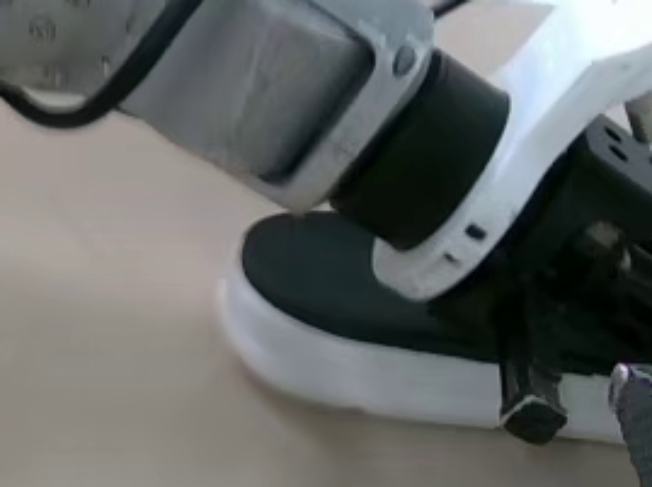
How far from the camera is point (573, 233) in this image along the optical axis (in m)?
0.250

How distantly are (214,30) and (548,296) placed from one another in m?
0.112

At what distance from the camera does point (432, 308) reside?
27.1cm

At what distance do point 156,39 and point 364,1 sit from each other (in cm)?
5.0

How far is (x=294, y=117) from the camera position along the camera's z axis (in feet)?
0.754

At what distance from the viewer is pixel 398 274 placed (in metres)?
0.261

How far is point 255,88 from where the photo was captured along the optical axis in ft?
0.741

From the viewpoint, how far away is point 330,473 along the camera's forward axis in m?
0.283

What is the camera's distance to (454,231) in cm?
24.4

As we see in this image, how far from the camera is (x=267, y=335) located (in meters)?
0.302

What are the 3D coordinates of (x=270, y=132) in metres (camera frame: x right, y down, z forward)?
(-0.014, -0.026, 0.232)

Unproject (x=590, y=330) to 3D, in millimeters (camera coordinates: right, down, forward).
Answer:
(69, 24, 263)

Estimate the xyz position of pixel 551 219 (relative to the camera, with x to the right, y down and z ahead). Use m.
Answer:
(0.055, -0.006, 0.248)

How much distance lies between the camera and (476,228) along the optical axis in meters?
0.244
